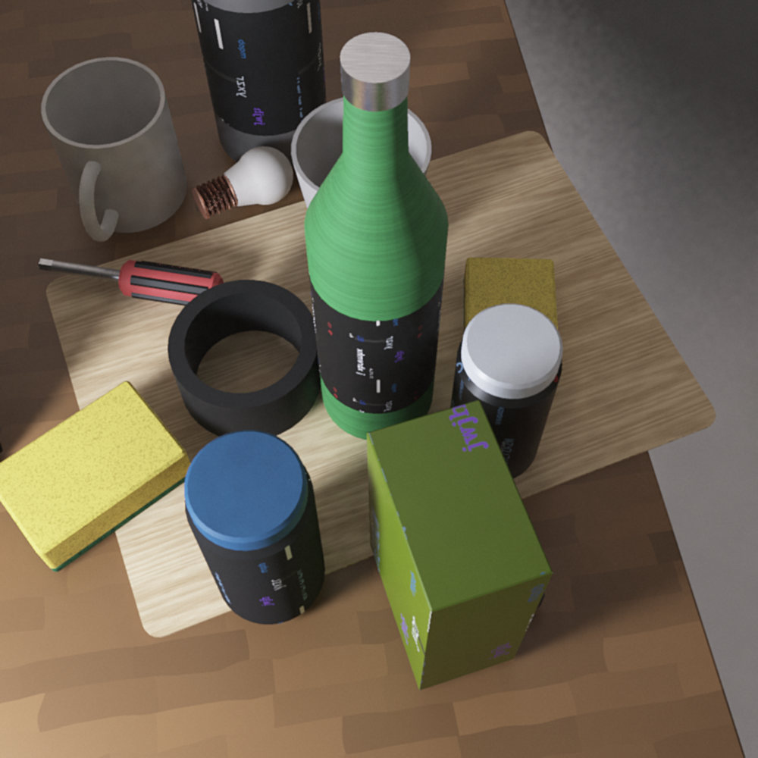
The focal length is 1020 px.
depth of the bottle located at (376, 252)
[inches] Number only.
20.0
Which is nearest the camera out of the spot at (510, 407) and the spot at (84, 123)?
spot at (510, 407)
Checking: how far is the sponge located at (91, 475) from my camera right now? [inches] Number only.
24.9
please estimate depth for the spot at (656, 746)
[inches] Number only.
23.2
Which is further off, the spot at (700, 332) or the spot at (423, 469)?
spot at (700, 332)
